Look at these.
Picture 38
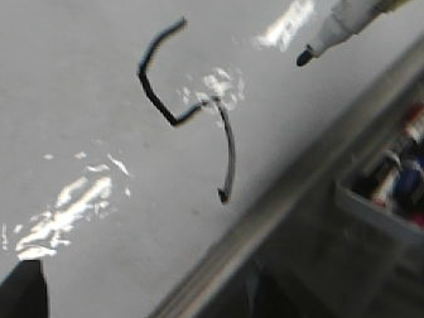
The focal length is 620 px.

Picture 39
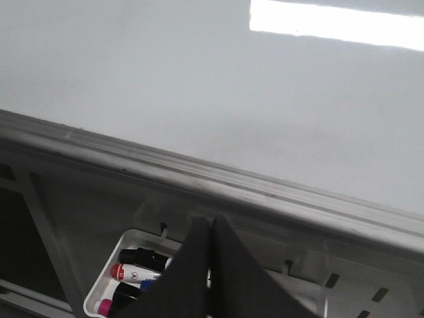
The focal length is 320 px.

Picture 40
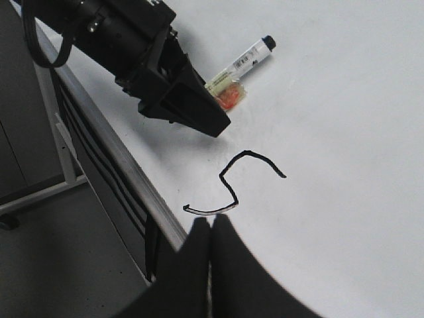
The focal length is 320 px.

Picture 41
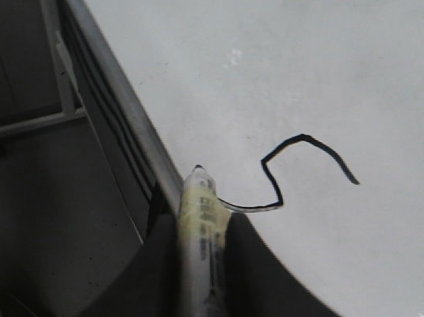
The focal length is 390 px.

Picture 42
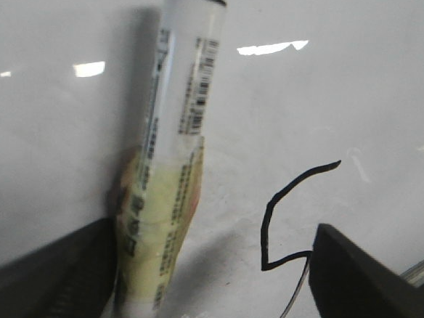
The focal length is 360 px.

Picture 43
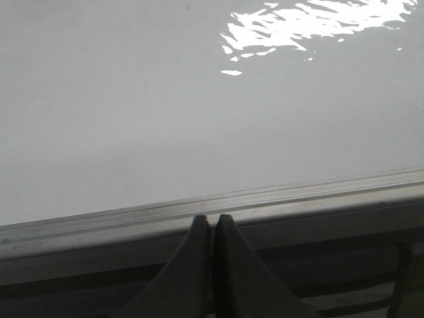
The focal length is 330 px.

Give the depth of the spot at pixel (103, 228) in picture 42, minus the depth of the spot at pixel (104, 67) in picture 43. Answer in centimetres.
-10.2 cm
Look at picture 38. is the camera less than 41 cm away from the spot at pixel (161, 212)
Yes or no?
yes
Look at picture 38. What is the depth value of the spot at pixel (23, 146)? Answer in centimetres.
28.6 cm
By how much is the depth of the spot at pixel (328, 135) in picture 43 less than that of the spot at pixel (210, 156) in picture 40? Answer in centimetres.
13.8 cm
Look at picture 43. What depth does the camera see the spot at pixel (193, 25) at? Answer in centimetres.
20.8 cm
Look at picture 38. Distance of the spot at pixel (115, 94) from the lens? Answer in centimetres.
31.5 cm
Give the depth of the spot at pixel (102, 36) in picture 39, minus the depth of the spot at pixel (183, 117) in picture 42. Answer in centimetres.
14.2 cm
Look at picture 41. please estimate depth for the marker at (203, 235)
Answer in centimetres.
10.4 cm
